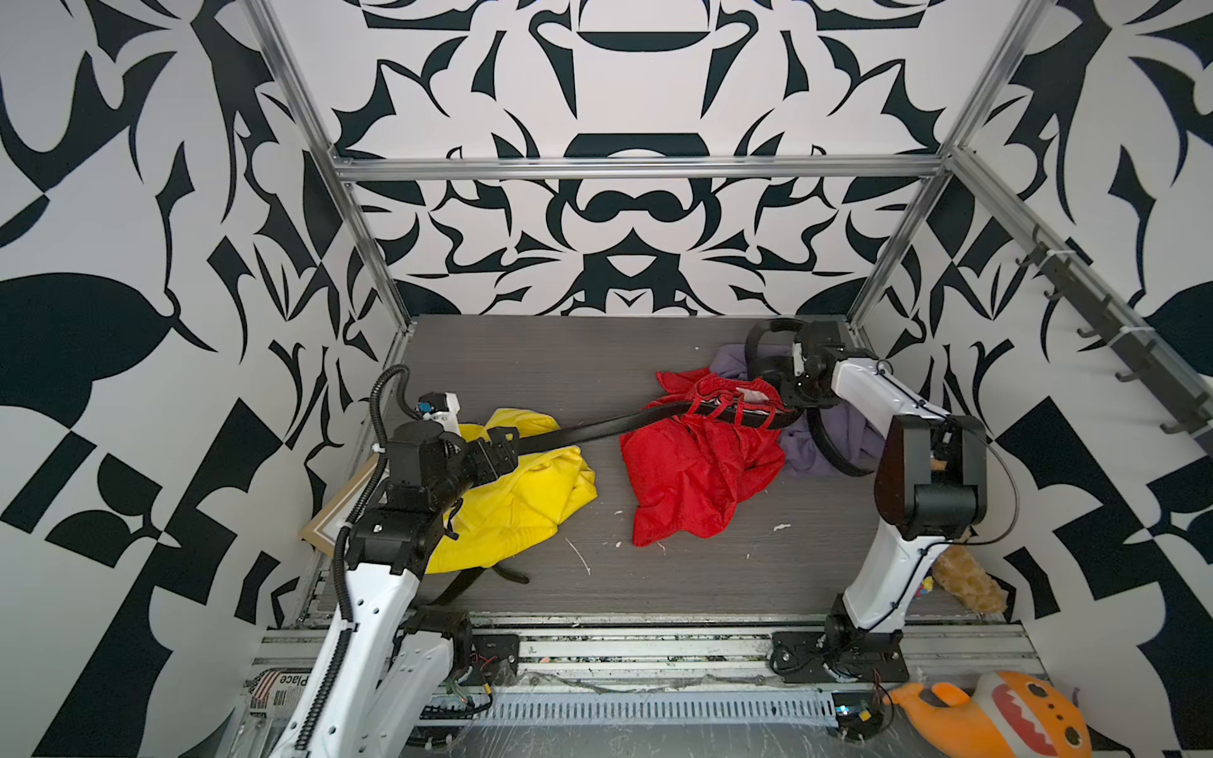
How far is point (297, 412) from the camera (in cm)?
86.7
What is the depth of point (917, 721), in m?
0.695
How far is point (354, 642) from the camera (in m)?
0.442
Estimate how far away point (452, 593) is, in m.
0.813
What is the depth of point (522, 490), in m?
0.833
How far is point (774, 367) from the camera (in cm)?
92.3
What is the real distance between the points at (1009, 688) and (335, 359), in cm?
125.9
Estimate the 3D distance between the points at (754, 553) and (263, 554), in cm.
82.8
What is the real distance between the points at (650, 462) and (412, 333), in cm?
71.6
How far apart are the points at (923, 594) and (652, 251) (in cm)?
84.3
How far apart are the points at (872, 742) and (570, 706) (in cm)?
44.1
